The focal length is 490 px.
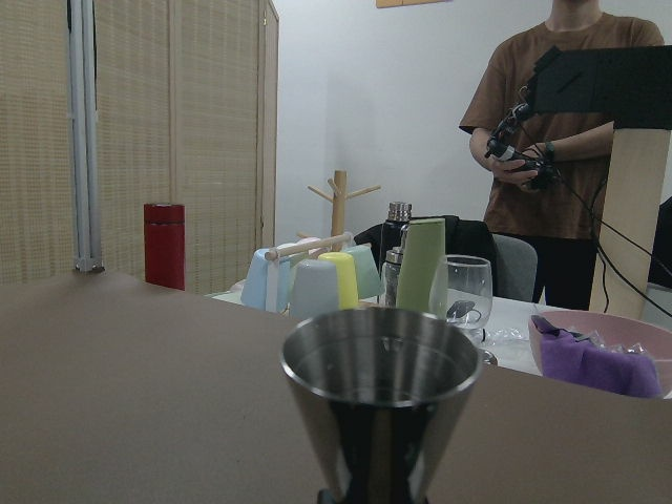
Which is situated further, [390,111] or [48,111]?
[390,111]

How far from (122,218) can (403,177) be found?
4.888 ft

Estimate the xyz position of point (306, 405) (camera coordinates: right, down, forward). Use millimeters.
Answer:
(-7, 33, 108)

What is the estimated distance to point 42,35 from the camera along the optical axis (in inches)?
43.93

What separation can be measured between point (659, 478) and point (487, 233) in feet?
3.336

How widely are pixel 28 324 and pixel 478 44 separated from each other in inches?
88.96

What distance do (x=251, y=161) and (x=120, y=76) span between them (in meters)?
0.646

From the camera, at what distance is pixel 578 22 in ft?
4.500

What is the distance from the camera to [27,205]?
1.170 meters

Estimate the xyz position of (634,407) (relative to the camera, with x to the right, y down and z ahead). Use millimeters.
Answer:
(263, 135, 429)

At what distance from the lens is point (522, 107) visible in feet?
3.512

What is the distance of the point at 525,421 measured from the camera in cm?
40.0

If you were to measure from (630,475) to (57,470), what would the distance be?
382 mm

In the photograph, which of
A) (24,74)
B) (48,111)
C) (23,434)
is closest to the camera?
(23,434)

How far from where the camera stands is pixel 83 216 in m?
0.789

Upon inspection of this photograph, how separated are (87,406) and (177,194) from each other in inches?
52.92

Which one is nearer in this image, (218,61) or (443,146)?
(218,61)

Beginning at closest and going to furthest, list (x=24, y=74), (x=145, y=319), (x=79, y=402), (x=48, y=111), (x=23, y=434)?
(x=23, y=434) < (x=79, y=402) < (x=145, y=319) < (x=24, y=74) < (x=48, y=111)

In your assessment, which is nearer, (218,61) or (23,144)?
(23,144)

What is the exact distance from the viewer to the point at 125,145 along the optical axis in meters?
1.425

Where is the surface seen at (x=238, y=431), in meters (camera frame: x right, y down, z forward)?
(-0.074, 0.133, 0.368)

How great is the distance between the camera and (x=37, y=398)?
15.78 inches

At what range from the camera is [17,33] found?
3.485ft
